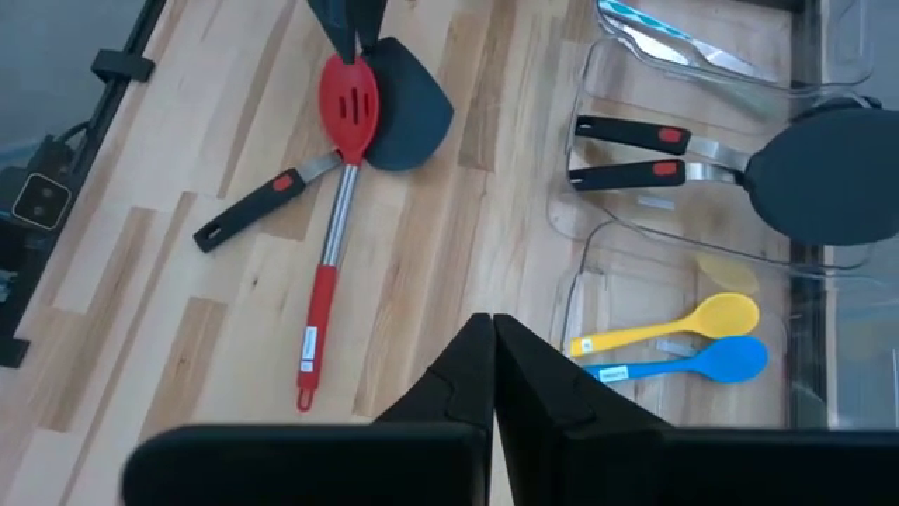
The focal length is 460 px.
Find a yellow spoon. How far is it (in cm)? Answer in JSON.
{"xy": [725, 315], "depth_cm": 43.1}
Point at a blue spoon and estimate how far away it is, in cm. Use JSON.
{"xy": [732, 360], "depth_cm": 42.1}
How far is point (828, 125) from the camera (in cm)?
39.6
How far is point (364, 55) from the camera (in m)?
0.45
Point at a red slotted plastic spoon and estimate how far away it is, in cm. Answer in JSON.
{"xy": [347, 86], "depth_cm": 45.7}
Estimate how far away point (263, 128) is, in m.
0.48
